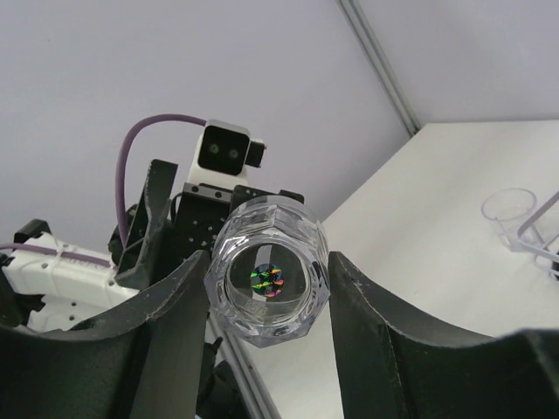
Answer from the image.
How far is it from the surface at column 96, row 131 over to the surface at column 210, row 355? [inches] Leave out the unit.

19.4

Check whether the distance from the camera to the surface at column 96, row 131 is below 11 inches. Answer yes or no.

no

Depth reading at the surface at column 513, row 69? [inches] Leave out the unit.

24.8

